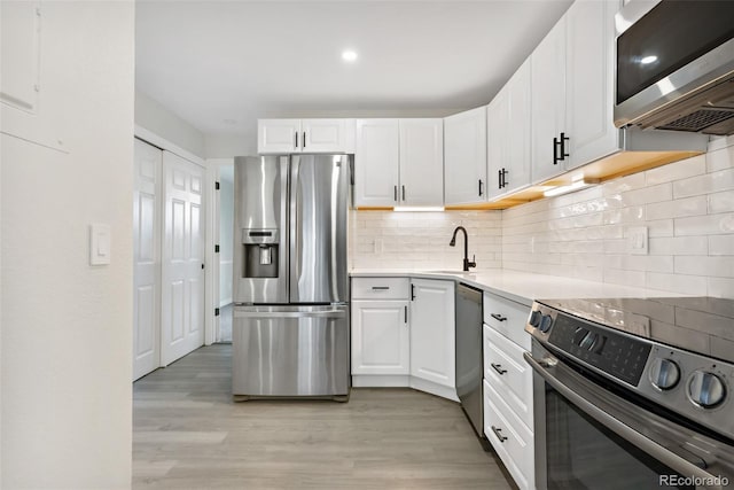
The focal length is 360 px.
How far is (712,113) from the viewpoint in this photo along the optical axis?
1054mm

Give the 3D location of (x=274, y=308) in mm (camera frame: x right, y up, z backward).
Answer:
(-685, -468, -2691)

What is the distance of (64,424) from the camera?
808 millimetres

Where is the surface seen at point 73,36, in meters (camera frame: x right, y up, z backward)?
(-0.68, 0.49, -0.84)

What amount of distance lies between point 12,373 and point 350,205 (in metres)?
2.56

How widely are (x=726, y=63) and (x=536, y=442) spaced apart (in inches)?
48.0

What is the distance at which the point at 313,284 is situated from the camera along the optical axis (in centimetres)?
270

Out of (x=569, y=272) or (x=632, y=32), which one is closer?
(x=632, y=32)

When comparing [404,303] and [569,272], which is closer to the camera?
[569,272]

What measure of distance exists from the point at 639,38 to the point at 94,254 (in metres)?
1.65

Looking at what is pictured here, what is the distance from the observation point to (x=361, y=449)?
2.03 m

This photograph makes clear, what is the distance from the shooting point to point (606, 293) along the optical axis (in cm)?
150

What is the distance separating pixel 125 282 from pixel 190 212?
123 inches

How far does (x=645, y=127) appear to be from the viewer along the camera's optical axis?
1217mm

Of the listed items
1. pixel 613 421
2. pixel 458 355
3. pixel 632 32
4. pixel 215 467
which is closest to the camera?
pixel 613 421

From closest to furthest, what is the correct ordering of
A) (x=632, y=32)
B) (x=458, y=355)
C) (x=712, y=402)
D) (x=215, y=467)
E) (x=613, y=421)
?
1. (x=712, y=402)
2. (x=613, y=421)
3. (x=632, y=32)
4. (x=215, y=467)
5. (x=458, y=355)

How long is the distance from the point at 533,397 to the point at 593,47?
1.37m

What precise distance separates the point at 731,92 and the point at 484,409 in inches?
65.1

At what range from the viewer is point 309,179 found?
273 cm

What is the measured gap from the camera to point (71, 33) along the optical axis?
837mm

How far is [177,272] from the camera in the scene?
3.64 m

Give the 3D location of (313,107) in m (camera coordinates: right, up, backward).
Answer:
(-0.49, 1.28, -3.36)

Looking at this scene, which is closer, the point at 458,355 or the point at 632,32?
the point at 632,32
